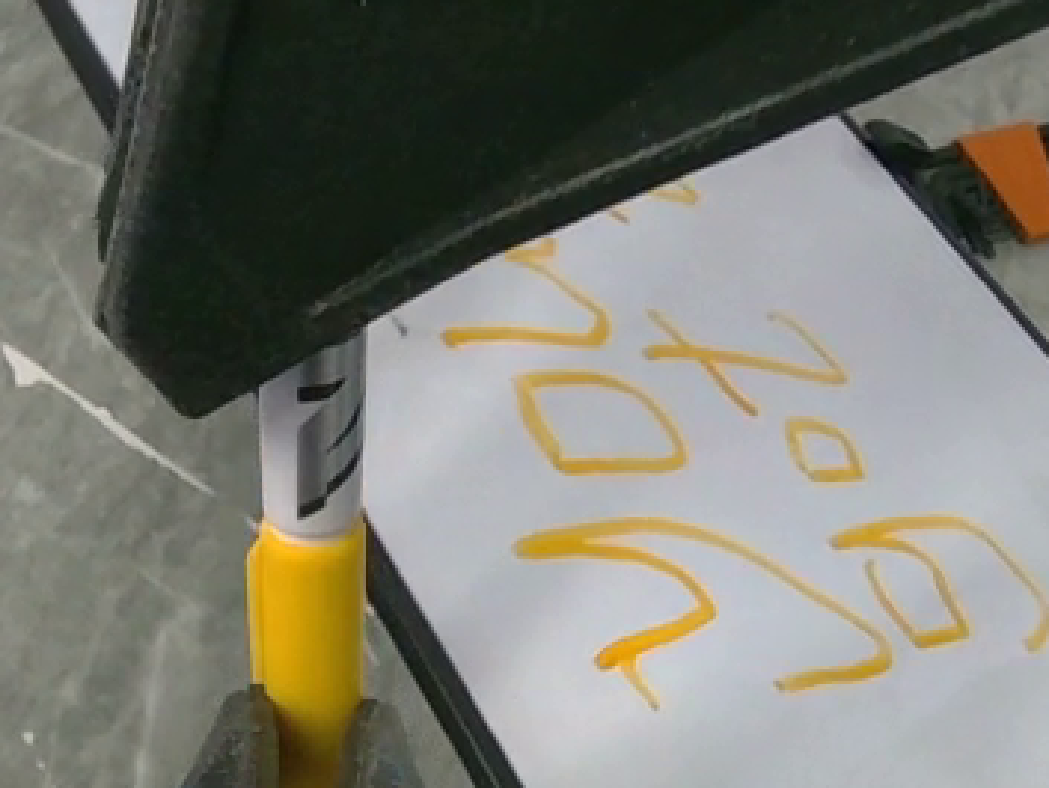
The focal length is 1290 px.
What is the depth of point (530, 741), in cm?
21.7
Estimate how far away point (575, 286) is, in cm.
30.9
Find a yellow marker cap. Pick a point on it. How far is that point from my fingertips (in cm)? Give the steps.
Where the fingertips would meet: at (330, 730), depth ≈ 14.9 cm
Yellow marker cap: at (304, 572), depth ≈ 13.6 cm
Forward = object depth − fingertip depth = 13.6 − 14.9 = -1.3 cm
Right of the fingertips ≈ -0.2 cm
Down from the fingertips ≈ -1.8 cm
Total distance = √(forward² + right² + down²) = √((-1.3)² + (-0.2)² + (-1.8)²) = 2.2 cm
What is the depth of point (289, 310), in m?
0.103
